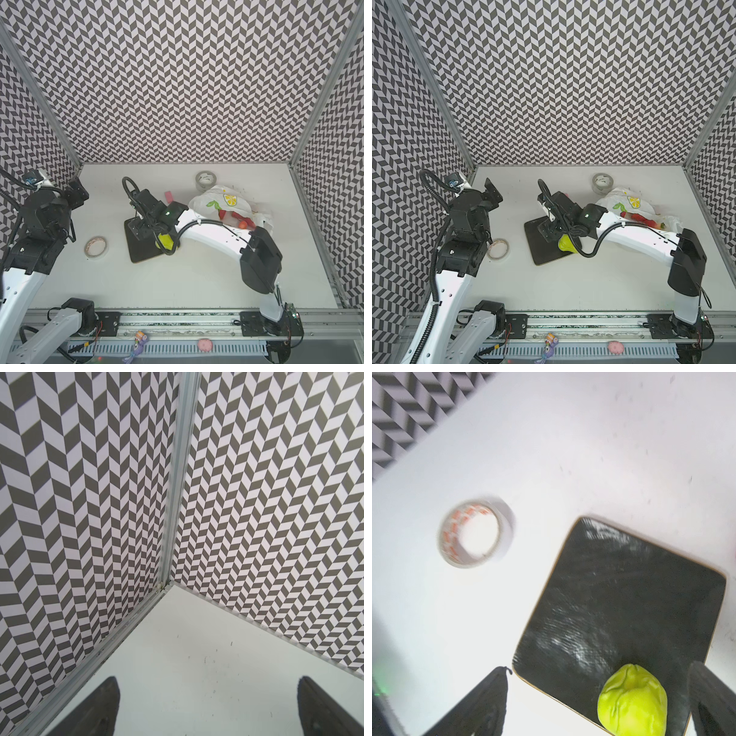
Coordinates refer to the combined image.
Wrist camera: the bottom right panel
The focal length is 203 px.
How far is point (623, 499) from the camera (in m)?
0.287
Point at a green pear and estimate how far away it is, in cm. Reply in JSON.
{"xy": [633, 700], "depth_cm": 17.8}
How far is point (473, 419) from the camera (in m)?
0.344
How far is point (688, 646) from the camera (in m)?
0.224
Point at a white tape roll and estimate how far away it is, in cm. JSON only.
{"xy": [475, 533], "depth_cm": 29.2}
